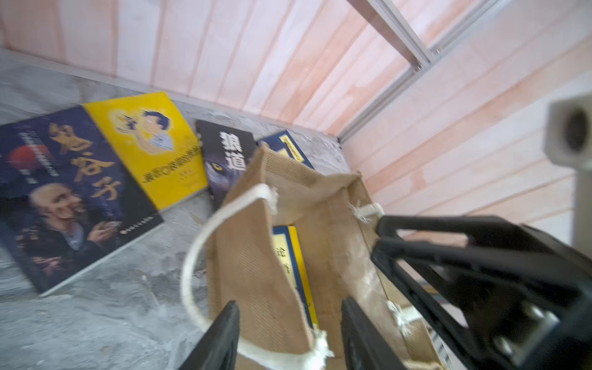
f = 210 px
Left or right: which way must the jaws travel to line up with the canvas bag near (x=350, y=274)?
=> right
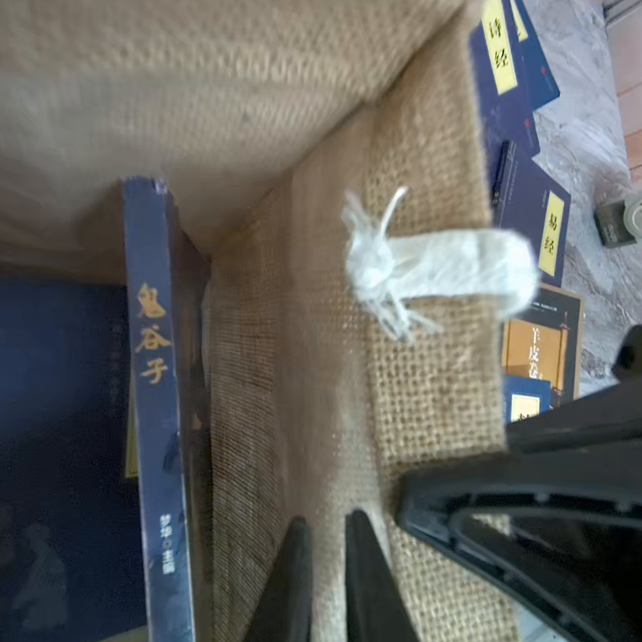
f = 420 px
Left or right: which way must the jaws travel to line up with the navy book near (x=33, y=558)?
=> left
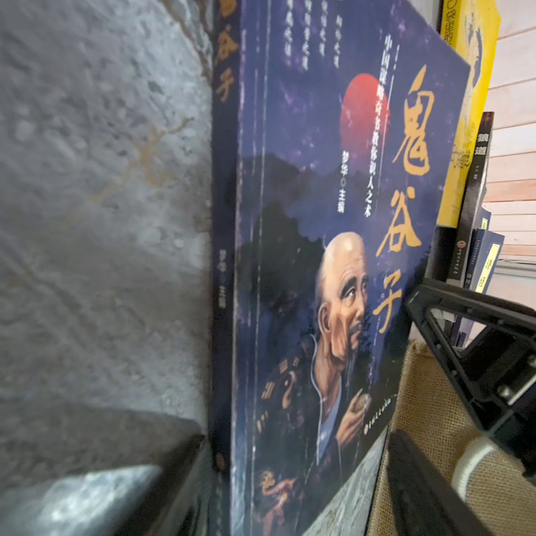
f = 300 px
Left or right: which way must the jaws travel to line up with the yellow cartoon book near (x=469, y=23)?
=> right
